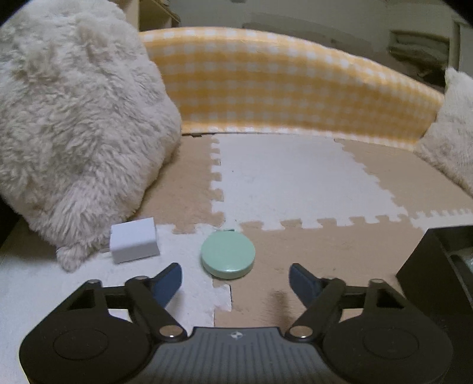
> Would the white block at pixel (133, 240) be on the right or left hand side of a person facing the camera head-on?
right
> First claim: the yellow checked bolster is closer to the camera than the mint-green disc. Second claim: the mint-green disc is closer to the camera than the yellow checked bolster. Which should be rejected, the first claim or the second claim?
the first claim
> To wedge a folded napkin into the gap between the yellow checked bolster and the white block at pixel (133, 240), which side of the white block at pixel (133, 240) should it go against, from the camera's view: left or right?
right
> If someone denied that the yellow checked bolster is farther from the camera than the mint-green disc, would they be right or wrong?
wrong
